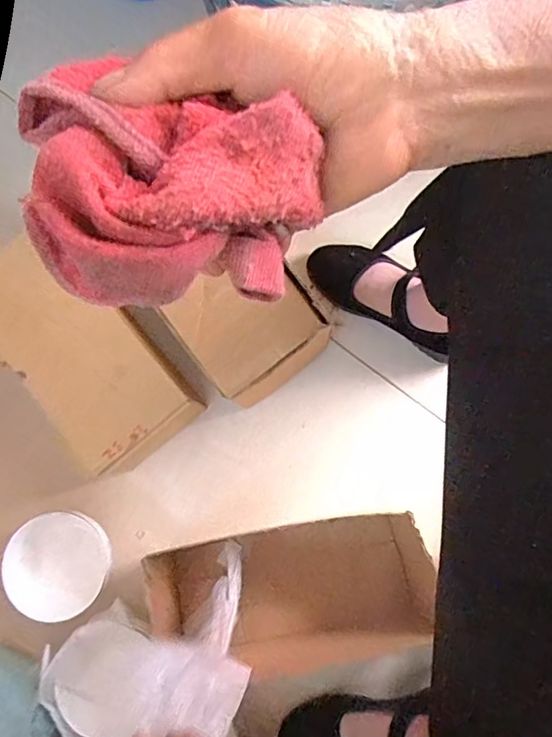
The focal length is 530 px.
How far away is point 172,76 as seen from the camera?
0.590 ft

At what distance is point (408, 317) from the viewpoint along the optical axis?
0.62 metres

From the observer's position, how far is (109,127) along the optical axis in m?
0.18

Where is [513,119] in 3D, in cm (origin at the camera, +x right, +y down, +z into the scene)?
(8.9, -9.3, 19.6)

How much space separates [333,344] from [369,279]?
3.63 inches

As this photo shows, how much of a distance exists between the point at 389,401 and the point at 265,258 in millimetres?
506

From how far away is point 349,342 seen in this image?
690 millimetres

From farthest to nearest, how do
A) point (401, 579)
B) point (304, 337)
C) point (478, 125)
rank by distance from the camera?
point (401, 579) > point (304, 337) > point (478, 125)

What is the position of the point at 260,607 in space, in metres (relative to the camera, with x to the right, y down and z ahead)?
(-0.018, 0.277, 0.611)

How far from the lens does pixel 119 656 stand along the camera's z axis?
564 millimetres

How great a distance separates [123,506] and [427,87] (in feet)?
1.91

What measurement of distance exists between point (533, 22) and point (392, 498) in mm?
550

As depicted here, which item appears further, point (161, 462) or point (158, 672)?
point (161, 462)

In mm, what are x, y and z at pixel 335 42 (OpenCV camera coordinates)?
(20, -108, 174)

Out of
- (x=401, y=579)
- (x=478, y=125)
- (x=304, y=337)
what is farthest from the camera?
(x=401, y=579)

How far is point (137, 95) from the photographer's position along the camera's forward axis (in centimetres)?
18.2

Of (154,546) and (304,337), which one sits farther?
(154,546)

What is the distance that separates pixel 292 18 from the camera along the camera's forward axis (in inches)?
6.83

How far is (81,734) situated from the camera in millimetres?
552

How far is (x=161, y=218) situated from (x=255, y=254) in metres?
0.04

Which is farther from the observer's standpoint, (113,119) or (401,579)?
(401,579)

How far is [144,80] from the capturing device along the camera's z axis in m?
0.18

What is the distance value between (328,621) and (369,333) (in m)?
0.35
